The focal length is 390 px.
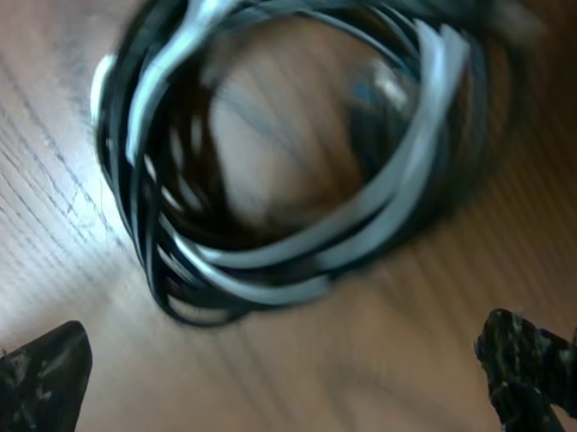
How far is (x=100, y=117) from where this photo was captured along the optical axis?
15.5cm

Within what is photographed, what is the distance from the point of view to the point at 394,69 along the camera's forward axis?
14.8cm

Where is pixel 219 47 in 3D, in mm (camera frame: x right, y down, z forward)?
(-27, -66, 150)

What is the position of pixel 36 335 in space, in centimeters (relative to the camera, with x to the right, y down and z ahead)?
(-13.0, 6.2, 19.5)

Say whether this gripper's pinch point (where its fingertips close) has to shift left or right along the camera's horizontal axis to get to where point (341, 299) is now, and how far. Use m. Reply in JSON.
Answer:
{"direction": "right", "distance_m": 0.028}

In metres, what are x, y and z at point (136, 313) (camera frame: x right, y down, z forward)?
(-0.074, 0.048, 0.187)

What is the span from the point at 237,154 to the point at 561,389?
128 millimetres

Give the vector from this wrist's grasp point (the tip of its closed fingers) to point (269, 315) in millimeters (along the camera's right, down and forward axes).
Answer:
(-5, 12, 87)

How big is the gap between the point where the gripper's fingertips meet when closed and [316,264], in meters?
0.079

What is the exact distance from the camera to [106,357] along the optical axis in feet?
0.640

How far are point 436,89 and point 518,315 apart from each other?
10.4cm

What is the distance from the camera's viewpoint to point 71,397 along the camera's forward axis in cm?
8.5

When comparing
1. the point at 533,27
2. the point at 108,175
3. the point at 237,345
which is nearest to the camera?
the point at 533,27

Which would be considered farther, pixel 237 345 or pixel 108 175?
pixel 237 345

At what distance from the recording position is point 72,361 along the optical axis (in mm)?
86

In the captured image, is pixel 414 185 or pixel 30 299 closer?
pixel 414 185

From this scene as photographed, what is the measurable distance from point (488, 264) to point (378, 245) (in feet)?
0.156

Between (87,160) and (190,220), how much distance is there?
2.05 inches

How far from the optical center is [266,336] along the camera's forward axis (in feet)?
0.606

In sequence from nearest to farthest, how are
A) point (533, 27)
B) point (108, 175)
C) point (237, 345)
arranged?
point (533, 27) < point (108, 175) < point (237, 345)

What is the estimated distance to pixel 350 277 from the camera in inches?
6.84

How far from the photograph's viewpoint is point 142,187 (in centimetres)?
15.6

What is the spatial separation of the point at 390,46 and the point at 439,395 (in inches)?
6.23

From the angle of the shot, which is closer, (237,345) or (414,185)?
(414,185)

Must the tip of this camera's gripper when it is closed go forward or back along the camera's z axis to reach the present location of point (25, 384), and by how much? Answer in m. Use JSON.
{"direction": "back", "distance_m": 0.025}

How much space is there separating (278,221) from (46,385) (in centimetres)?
10.7

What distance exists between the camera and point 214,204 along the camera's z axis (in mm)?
168
